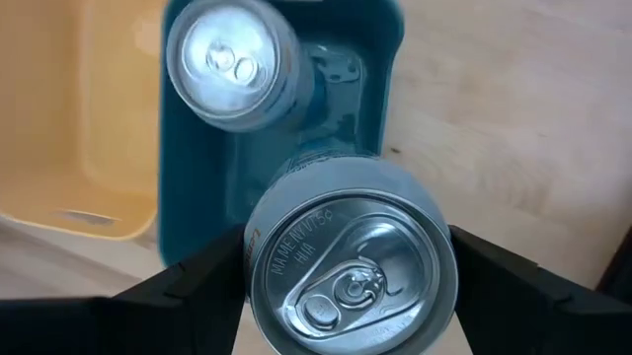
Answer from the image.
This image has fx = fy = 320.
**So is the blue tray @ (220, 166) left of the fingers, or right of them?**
left

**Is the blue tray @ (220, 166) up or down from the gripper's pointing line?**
down

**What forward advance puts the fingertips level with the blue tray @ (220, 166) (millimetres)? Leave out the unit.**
143

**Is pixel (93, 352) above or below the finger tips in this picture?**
below

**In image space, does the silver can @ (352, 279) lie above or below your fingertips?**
below

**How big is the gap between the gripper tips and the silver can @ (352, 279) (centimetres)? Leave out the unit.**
2.7

